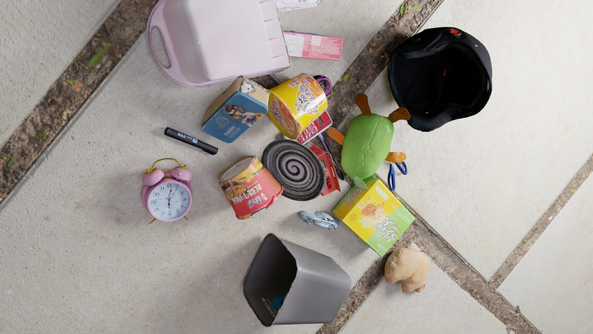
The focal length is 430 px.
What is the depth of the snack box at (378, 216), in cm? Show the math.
Endpoints: (348, 190), (400, 236)
True span ~ 20.4 cm
Span in the image = sqrt((400 - 348)**2 + (236 - 190)**2) = 69 px
Depth = focal length * true span / span in the image = 430 * 20.4 / 69 = 127.1 cm
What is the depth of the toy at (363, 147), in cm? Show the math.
Endpoints: (363, 93), (363, 189)
True span ~ 25.7 cm
Span in the image = 189 - 93 = 96 px
Depth = focal length * true span / span in the image = 430 * 25.7 / 96 = 115.1 cm
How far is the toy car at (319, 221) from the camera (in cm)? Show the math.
Endpoints: (298, 213), (338, 224)
True span ~ 11.7 cm
Span in the image = sqrt((338 - 298)**2 + (224 - 213)**2) = 41 px
Depth = focal length * true span / span in the image = 430 * 11.7 / 41 = 122.7 cm
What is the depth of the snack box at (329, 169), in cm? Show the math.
Endpoints: (309, 142), (326, 195)
True span ~ 14.2 cm
Span in the image = sqrt((326 - 309)**2 + (195 - 142)**2) = 56 px
Depth = focal length * true span / span in the image = 430 * 14.2 / 56 = 109.0 cm
